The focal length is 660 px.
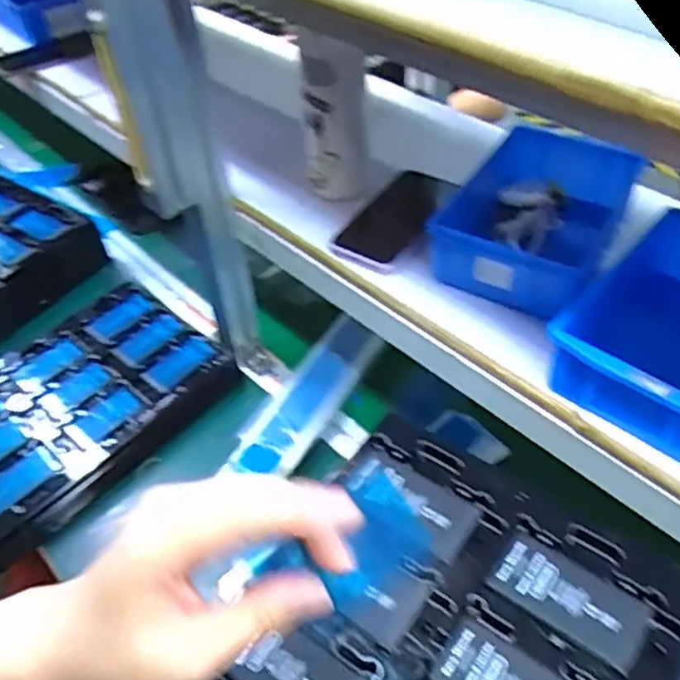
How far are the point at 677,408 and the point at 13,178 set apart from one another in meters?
1.089

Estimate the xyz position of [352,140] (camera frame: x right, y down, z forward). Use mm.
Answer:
(12, -194, 638)

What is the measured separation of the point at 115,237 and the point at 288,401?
17.99 inches

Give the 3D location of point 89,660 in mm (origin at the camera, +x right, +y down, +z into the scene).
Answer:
(-97, 123, 254)

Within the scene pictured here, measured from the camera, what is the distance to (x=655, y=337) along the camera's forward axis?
1.855 feet

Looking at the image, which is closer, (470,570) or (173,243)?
(470,570)

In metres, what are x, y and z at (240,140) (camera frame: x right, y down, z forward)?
(-0.110, -0.220, 0.729)

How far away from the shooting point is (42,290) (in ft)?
3.123

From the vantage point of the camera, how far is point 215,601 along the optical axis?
25.7 centimetres

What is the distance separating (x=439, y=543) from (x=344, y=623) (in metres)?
0.076

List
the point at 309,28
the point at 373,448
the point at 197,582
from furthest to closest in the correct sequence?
the point at 309,28 → the point at 373,448 → the point at 197,582

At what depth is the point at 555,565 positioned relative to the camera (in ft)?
1.297

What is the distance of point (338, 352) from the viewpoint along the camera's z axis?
0.805 m

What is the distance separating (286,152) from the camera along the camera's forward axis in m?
0.811

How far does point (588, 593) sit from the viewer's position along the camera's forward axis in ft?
1.259

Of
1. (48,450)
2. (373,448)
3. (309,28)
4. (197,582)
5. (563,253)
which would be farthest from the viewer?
(48,450)

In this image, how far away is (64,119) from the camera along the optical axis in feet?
3.255

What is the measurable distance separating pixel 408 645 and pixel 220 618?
0.154m

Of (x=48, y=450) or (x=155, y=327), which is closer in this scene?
(x=48, y=450)

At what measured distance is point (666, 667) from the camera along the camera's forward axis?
0.357 m

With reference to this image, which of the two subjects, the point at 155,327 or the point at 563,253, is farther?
the point at 155,327

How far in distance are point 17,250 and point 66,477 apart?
0.377 m

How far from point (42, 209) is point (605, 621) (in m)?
0.901
